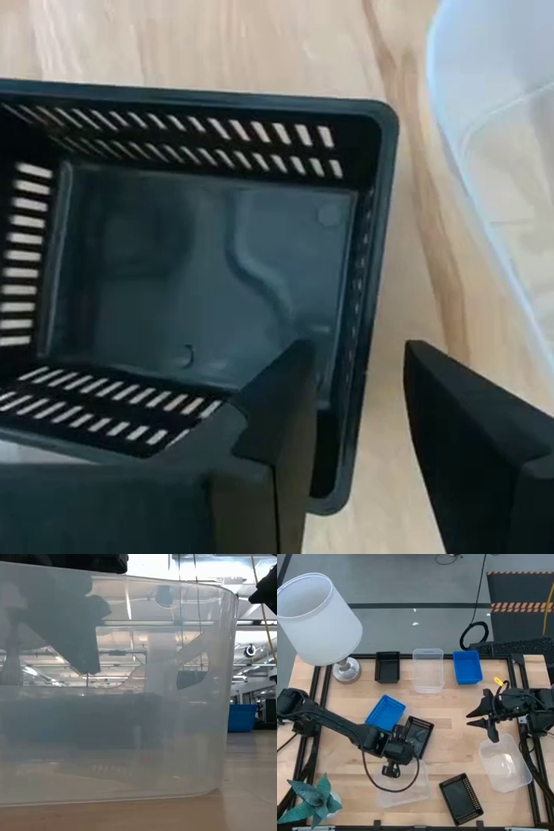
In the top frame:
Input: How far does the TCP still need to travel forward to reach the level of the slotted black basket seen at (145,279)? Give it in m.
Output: 0.093 m.
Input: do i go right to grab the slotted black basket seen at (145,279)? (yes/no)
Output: No.
